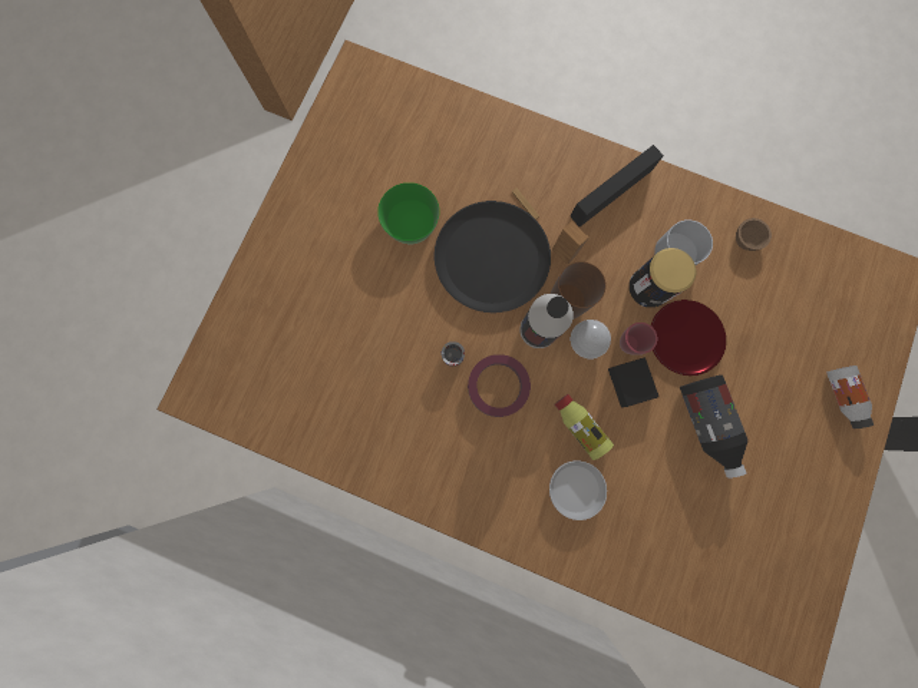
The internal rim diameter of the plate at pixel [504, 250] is 8 inches.
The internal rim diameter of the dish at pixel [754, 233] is 2 inches.
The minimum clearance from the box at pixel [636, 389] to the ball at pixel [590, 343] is 1 inch.
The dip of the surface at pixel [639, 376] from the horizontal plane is 0°.
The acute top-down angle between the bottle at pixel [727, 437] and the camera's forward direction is 20°.
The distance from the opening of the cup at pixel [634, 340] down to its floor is 2 inches.
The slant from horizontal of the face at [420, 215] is 0°.
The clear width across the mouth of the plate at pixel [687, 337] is 5 inches.
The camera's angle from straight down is 10°.
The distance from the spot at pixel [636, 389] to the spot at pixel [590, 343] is 4 inches.
